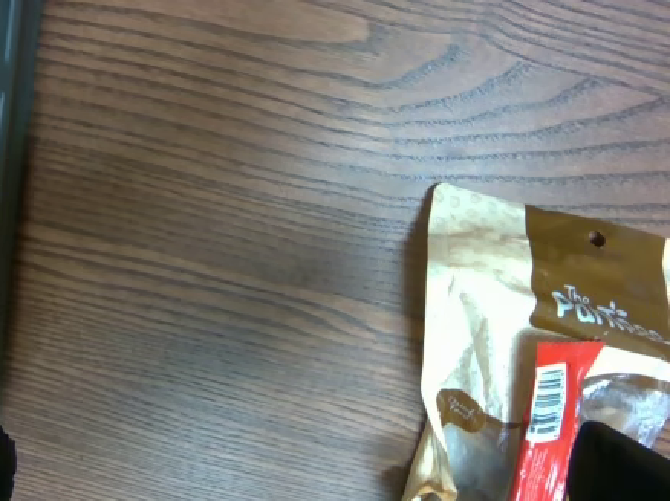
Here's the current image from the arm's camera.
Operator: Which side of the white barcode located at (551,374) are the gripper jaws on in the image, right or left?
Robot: left
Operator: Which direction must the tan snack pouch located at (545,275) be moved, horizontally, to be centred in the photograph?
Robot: left
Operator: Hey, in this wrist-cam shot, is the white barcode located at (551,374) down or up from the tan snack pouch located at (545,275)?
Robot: down
